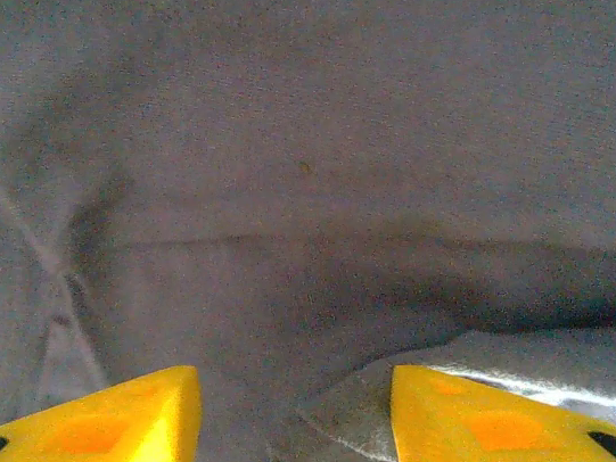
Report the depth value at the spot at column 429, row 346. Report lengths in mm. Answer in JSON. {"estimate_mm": 121}
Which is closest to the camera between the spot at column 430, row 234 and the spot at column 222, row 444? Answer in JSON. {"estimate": "spot at column 430, row 234"}
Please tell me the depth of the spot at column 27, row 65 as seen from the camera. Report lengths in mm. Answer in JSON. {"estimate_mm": 109}
